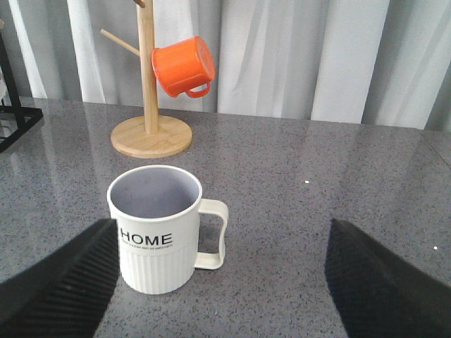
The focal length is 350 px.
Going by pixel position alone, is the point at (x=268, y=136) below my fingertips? no
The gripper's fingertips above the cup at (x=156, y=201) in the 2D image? no
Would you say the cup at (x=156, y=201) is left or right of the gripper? left
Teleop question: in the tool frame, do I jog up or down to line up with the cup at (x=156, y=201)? down
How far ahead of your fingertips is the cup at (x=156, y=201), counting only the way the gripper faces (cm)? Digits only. 22.7
